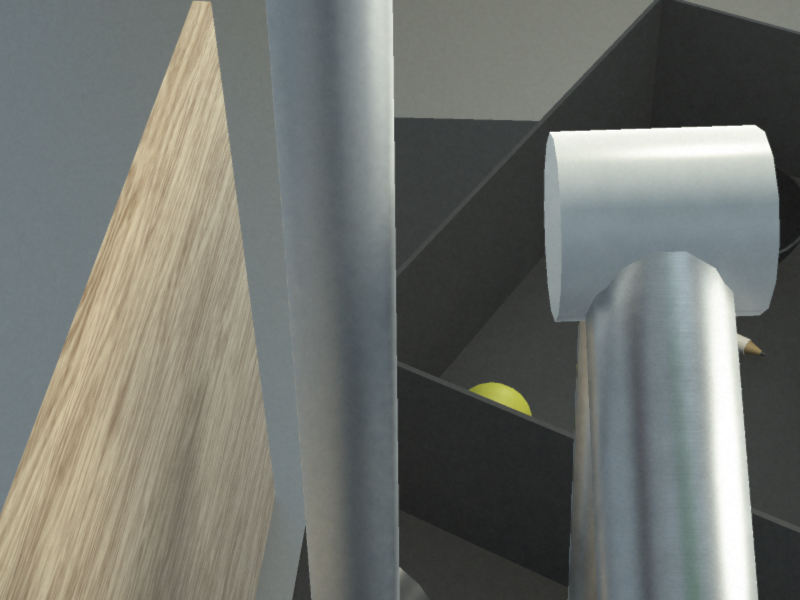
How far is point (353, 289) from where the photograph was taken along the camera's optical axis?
0.769 m

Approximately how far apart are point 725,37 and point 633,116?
0.416 ft

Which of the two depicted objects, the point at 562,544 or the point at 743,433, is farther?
the point at 562,544

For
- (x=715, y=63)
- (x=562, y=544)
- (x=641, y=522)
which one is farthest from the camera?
(x=715, y=63)

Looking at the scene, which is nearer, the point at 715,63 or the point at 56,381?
the point at 56,381

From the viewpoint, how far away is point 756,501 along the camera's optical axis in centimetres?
126.3

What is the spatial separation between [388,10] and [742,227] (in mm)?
208

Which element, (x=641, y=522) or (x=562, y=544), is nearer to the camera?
(x=641, y=522)

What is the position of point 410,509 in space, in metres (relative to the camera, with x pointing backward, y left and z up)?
(-1.264, -0.009, -0.174)

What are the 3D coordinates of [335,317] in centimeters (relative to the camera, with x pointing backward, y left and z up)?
(-78.1, 3.3, -0.9)

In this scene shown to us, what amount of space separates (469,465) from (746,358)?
344 millimetres

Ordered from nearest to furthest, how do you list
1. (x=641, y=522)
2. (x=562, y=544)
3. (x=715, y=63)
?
1. (x=641, y=522)
2. (x=562, y=544)
3. (x=715, y=63)

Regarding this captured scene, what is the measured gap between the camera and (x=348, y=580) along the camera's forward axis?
930 millimetres

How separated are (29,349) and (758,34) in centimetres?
135.7

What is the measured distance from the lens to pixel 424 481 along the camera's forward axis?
122.9cm

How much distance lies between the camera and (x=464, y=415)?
1.149 metres

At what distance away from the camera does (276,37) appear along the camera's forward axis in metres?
0.681

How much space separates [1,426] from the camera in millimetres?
2296

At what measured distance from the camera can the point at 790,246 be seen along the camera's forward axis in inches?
55.58

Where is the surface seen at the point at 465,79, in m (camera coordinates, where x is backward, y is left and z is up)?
(-2.964, -0.128, 0.431)

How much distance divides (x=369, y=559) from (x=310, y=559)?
44mm

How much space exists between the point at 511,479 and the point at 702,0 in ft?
7.221

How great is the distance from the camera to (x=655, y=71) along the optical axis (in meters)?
1.611
